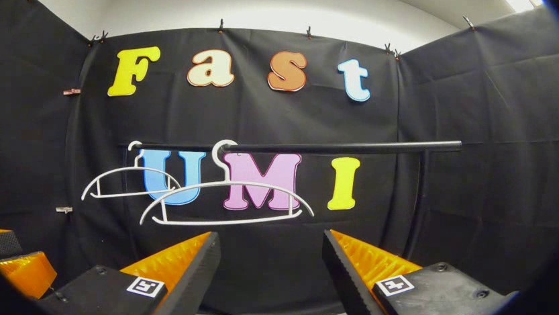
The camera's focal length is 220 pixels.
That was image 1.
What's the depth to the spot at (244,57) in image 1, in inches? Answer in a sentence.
The z-distance from the camera to the spot at (244,57) in image 1 is 37.4 inches.
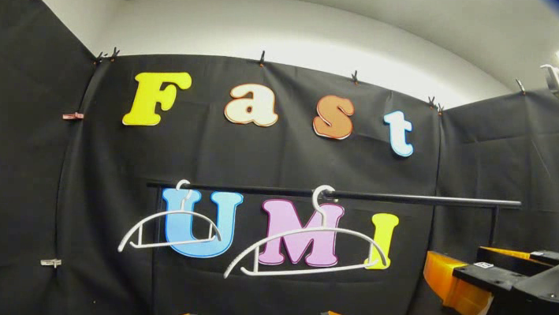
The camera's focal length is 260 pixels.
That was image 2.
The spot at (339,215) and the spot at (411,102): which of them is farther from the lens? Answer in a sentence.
Of the spot at (339,215) and the spot at (411,102), the one farther from the camera is the spot at (411,102).
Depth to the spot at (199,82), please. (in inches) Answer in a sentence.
Judging by eye, the spot at (199,82) is 41.7 inches from the camera.
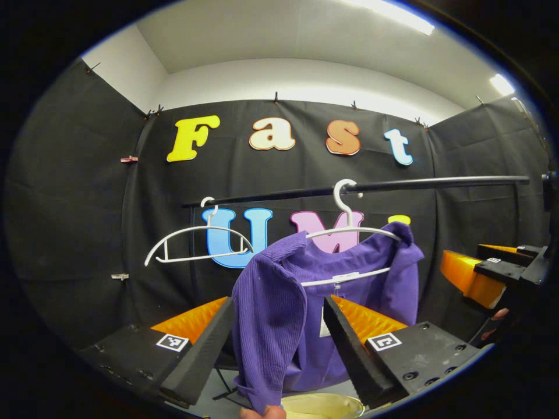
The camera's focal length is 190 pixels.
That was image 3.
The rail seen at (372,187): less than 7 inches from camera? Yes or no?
No.
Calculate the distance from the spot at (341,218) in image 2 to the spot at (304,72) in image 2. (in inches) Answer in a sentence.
From the spot at (341,218) in image 2 to the spot at (304,72) in image 2 it is 31.9 inches.
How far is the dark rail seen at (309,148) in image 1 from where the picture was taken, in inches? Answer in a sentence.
Measured from the camera, the dark rail seen at (309,148) in image 1 is 13.6 inches away.
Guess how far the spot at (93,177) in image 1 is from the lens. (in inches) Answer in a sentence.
The range from the camera to the spot at (93,177) in image 1 is 30.9 inches.
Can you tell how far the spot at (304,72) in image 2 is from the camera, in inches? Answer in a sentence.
The camera's distance to the spot at (304,72) in image 2 comes out to 47.4 inches.
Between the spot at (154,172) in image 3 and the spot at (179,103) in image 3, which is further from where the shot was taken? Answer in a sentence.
Checking the spot at (179,103) in image 3 against the spot at (154,172) in image 3, the farther from the camera turns out to be the spot at (179,103) in image 3.
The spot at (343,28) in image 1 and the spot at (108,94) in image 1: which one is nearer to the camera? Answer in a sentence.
Of the spot at (343,28) in image 1 and the spot at (108,94) in image 1, the camera is closer to the spot at (108,94) in image 1.
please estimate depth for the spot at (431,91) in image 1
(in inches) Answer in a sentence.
The picture puts the spot at (431,91) in image 1 at a depth of 36.1 inches.
